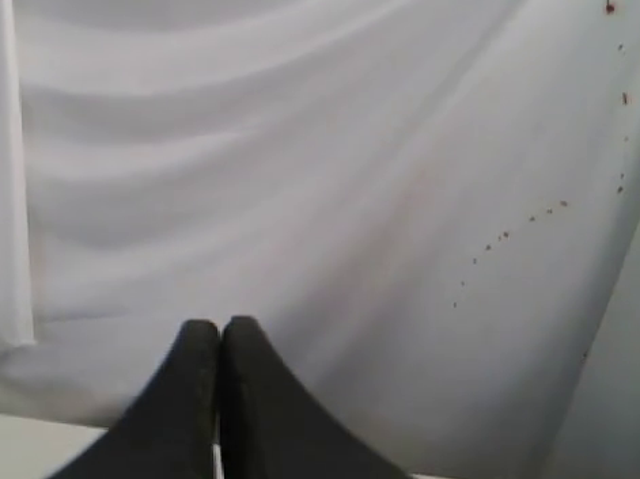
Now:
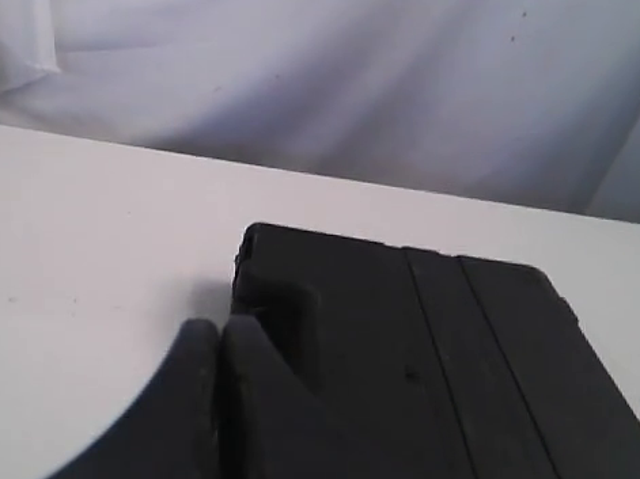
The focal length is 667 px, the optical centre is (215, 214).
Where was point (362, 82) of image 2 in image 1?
[320, 346]
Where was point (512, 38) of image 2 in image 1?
[452, 307]
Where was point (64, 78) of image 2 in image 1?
[41, 347]
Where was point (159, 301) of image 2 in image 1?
out of view
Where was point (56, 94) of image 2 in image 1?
[32, 361]
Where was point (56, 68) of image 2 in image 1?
[33, 341]
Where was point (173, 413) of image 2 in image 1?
on the gripper
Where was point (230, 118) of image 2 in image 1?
hidden
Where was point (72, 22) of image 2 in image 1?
[51, 297]
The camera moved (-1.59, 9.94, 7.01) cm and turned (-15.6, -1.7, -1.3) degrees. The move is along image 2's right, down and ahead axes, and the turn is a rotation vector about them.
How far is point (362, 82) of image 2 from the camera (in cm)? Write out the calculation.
Match in image 1: (320, 346)
Lens distortion: small
Corrected for the turn = (320, 346) rotated by (15.6, 1.7, 1.3) degrees = (338, 165)
Parallax in y = 165 - 82 = 83 px
Pixels from centre = 165 - 214 = -49 px
Depth = (focal length * move down - pixels from centre * move ahead) / parallax = (667 * 9.94 - (-49) * 7.01) / 83 = (6629.98 - (-343.49)) / 83 = 6973.47 / 83 = 84.0 cm
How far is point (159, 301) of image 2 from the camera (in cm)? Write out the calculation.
Match in image 1: out of view, so can't triangulate
Estimated depth ≈ 47.5 cm
